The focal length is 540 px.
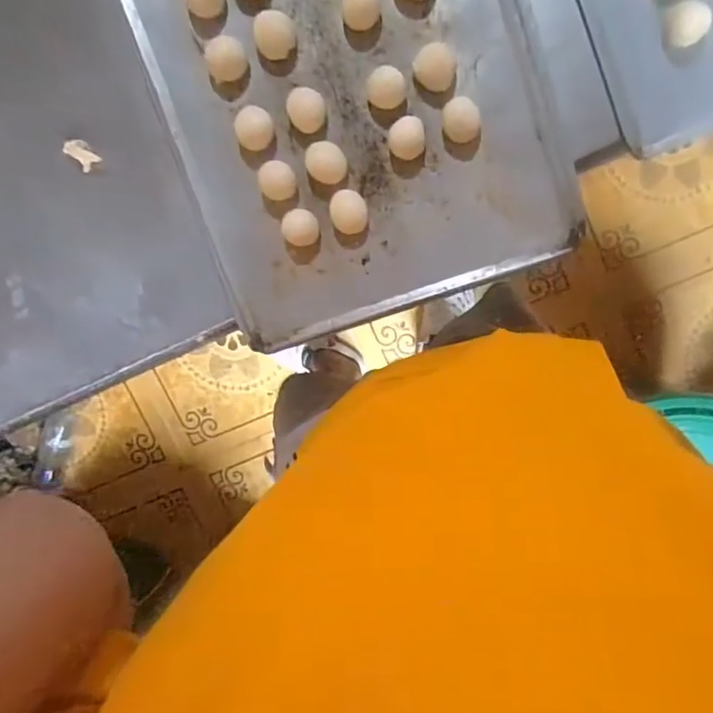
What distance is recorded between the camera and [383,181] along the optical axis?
19.96 inches

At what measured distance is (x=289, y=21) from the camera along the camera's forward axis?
484 mm

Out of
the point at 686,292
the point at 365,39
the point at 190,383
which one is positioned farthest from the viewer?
the point at 190,383

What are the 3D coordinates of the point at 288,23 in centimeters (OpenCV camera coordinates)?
(-6.1, -30.3, 48.5)

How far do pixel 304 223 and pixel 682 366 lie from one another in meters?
1.169

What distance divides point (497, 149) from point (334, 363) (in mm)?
945

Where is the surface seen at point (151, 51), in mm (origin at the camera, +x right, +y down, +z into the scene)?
(-192, -288, 511)

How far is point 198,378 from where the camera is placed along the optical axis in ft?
4.993

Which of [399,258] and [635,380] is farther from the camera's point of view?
[635,380]

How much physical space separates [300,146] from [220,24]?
131mm

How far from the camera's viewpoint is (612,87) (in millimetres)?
502

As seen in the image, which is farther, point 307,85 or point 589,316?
point 589,316

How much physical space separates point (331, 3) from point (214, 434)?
4.187 ft

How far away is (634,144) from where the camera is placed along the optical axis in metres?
0.500

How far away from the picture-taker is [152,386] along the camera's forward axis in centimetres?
151.1

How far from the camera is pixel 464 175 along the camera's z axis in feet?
1.644

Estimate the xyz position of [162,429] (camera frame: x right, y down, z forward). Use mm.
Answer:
(-546, 203, 1562)

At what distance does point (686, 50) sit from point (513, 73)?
0.555ft

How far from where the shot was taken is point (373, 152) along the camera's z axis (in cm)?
50.4

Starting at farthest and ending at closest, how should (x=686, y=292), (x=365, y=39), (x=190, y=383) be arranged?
(x=190, y=383), (x=686, y=292), (x=365, y=39)

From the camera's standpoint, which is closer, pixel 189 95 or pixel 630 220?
pixel 189 95

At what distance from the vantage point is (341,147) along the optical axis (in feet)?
1.650

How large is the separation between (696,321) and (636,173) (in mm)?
387
